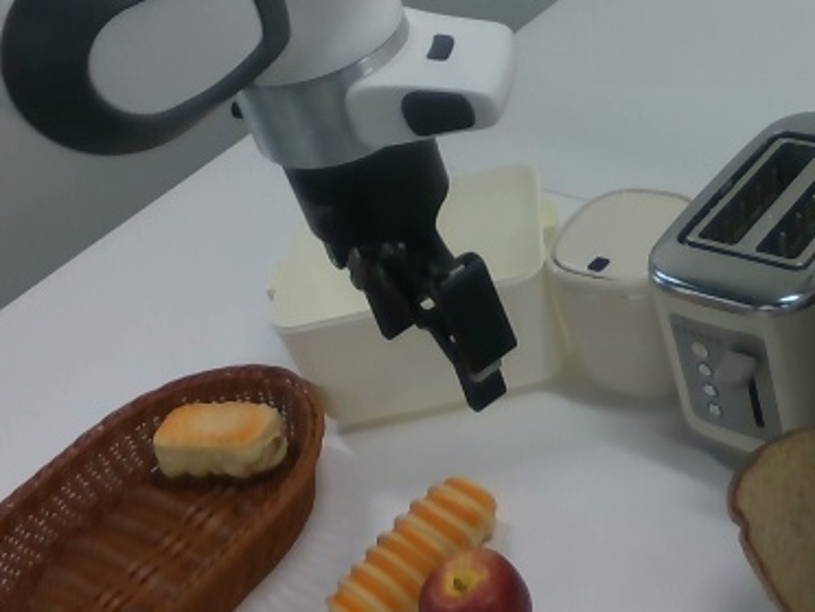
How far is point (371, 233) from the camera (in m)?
0.644
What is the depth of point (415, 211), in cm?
64.8
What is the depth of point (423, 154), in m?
0.646
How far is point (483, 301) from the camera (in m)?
0.652
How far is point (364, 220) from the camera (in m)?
0.639
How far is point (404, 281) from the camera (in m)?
0.676
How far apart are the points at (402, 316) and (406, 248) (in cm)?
12.7
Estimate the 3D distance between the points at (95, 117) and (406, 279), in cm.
20.2
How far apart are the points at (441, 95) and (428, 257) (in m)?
0.102
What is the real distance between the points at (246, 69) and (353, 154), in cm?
7.9
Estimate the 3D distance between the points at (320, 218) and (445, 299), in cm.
7.3
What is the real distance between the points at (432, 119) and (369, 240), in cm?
7.9
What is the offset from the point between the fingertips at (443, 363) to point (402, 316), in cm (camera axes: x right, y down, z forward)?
-2.7, -2.3, 2.6
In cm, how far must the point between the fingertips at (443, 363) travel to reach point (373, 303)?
5.3
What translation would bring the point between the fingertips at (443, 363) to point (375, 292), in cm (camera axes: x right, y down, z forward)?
-3.9, -3.9, 0.8
